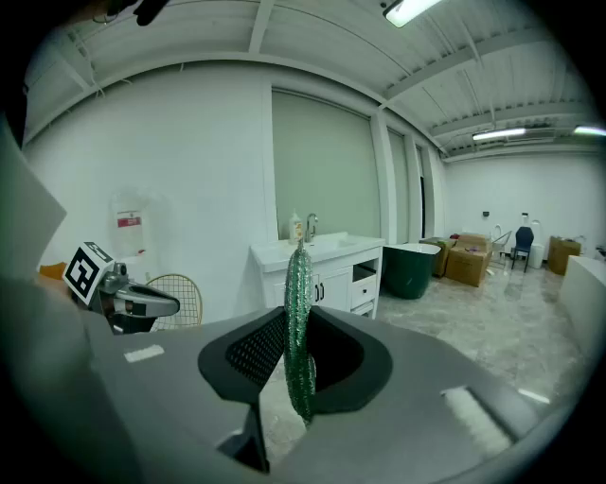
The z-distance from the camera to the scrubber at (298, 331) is 0.09 metres.
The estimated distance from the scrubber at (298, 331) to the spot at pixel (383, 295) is 1.88 metres.
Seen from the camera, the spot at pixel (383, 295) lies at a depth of 1.56 metres.
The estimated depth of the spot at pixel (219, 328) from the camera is 0.07 metres.
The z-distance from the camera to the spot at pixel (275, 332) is 0.08 metres.
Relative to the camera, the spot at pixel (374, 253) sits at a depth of 1.08 metres.
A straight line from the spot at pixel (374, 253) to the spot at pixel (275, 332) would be 1.16 metres long.
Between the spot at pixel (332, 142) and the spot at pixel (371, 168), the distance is 0.70 metres.
